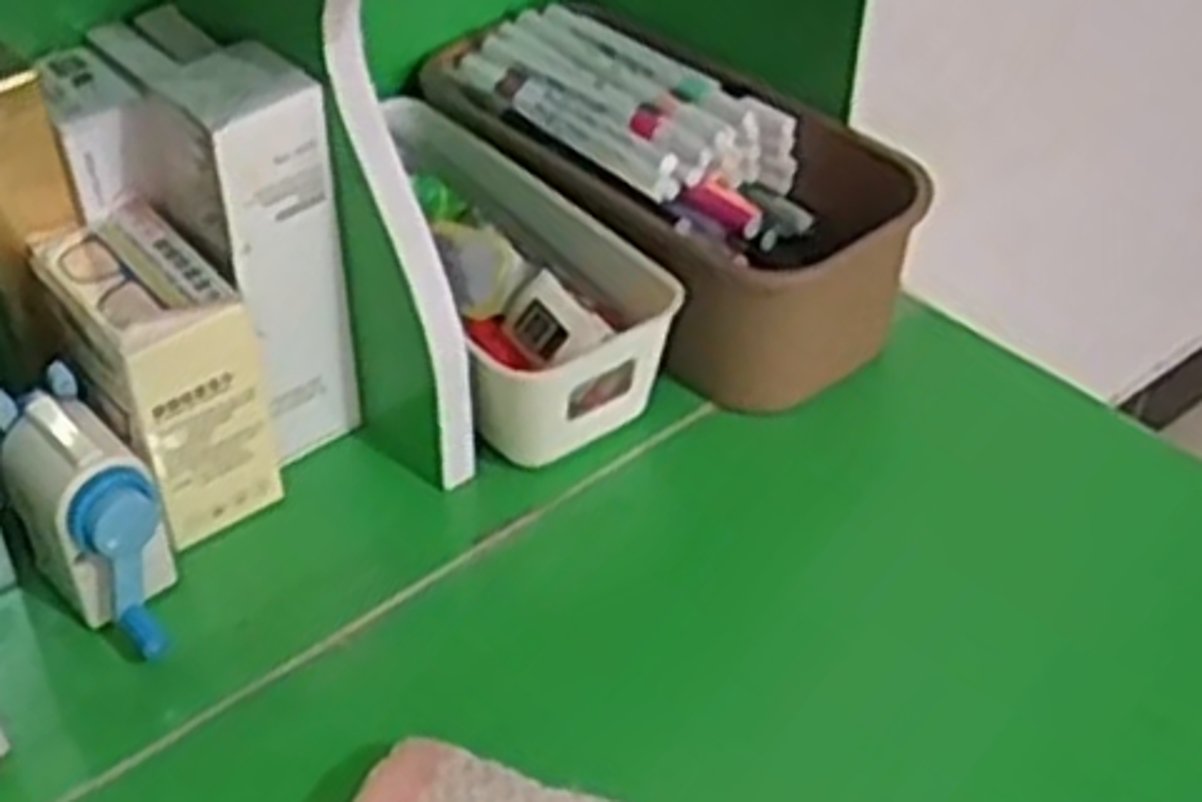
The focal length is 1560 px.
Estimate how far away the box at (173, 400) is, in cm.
63.0
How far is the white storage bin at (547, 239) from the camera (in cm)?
68.3
